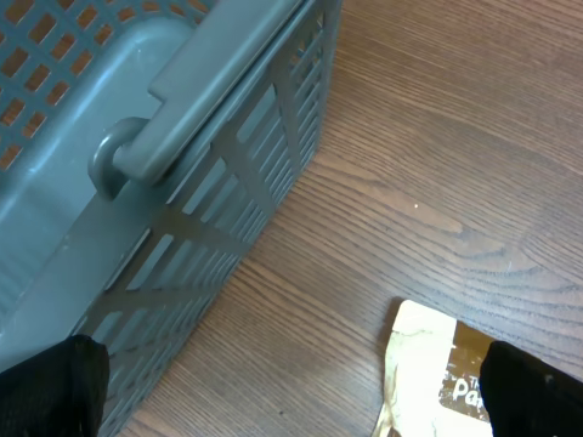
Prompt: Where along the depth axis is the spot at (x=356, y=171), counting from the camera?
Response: 36.8 cm

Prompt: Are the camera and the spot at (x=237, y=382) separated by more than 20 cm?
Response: yep

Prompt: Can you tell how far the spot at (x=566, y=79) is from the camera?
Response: 36.2 cm

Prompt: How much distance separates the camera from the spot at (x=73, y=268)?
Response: 11.2 cm

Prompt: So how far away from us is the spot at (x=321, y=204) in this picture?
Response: 36.6 cm

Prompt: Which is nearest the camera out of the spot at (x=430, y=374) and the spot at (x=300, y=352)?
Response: the spot at (x=430, y=374)

